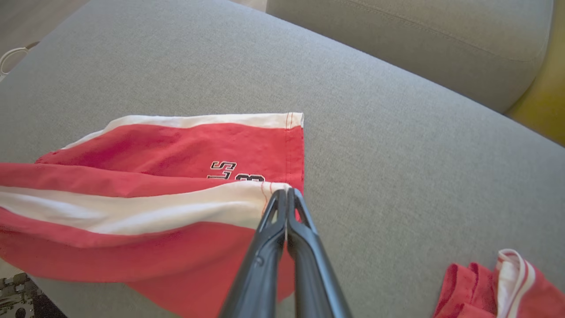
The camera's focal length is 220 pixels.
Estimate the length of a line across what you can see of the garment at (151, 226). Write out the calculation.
True size ~ 20.6 cm
Edges: (150, 116), (153, 300)
Size in the image = sqrt((153 - 150)**2 + (300 - 116)**2) = 184 px
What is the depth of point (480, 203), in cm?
24.5
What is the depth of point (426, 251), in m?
0.23
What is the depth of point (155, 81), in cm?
31.5
